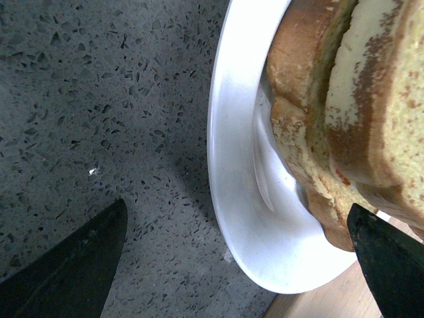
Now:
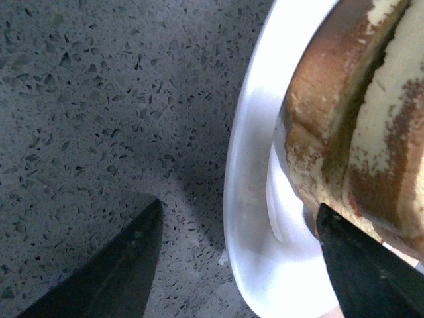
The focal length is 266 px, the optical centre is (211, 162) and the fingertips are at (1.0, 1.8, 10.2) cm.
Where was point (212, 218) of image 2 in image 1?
[206, 194]
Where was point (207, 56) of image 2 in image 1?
[189, 35]
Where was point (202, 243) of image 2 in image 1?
[197, 218]
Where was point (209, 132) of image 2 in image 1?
[196, 108]
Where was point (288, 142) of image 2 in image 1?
[273, 115]
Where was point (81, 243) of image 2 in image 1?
[81, 215]
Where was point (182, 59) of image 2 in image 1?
[165, 39]
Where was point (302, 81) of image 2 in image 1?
[278, 52]
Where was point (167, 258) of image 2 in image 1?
[164, 233]
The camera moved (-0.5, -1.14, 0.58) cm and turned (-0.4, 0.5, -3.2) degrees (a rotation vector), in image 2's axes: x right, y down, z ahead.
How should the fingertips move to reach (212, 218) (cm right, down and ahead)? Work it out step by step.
In image 1: (206, 194)
Lens distortion: small
Without the rotation = (206, 194) rotated by (0.4, -0.5, 3.2) degrees = (202, 192)
Disparity in y = 192 - 218 = -26 px
Pixels from centre = 192 - 162 = 30 px
Depth = (focal length × move down - pixels from centre × move ahead) / disparity = (266 × (-1.14) - 30 × 0.58) / (-26) = (-303.24 - 17.4) / (-26) = -320.64 / (-26) = 12.3 cm
Right of the camera = (x - centre x) × depth / focal length = (212 - 211) × 12.3 / 266 = 0.0 cm
Down from the camera = (y - centre y) × depth / focal length = (218 - 162) × 12.3 / 266 = 2.6 cm
From the fingertips = (right, down, depth) - fingertips = (0.0, 2.6, 12.3) - (1.0, 1.8, 10.2) = (-1.0, 0.8, 2.1) cm
Would closing now pinch that exact spot? maybe
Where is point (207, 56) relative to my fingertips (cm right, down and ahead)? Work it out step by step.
In image 1: (189, 35)
Lens distortion: small
Without the rotation = (189, 35) rotated by (0.4, -0.5, 3.2) degrees = (194, 32)
Disparity in y = 32 - 56 = -24 px
Pixels from centre = 32 - 162 = -130 px
Depth = (focal length × move down - pixels from centre × move ahead) / disparity = (266 × (-1.14) - (-130) × 0.58) / (-24) = (-303.24 - (-75.4)) / (-24) = -227.84 / (-24) = 9.5 cm
Right of the camera = (x - centre x) × depth / focal length = (207 - 211) × 9.5 / 266 = -0.1 cm
Down from the camera = (y - centre y) × depth / focal length = (56 - 162) × 9.5 / 266 = -3.8 cm
From the fingertips = (right, down, depth) - fingertips = (-0.1, -3.8, 9.5) - (1.0, 1.8, 10.2) = (-1.1, -5.6, -0.7) cm
Would closing now pinch that exact spot? no
